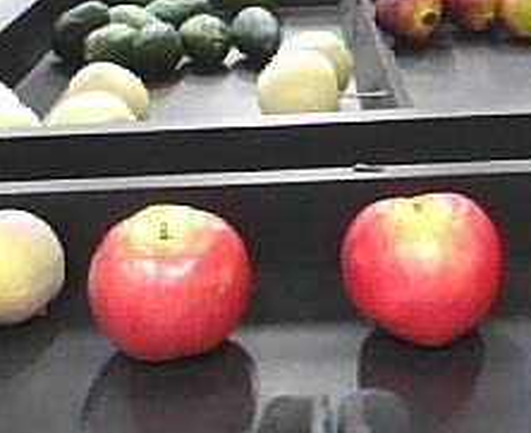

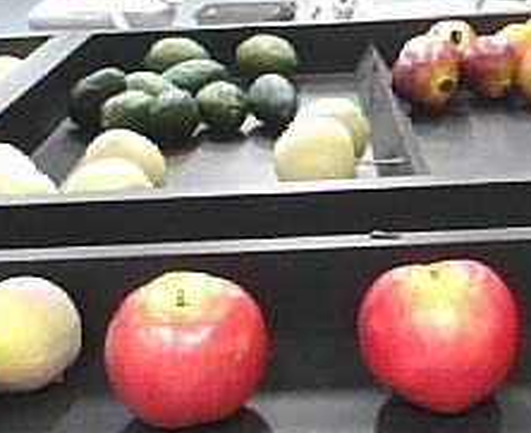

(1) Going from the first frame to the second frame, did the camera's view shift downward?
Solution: no
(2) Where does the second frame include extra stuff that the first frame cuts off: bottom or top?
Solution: top
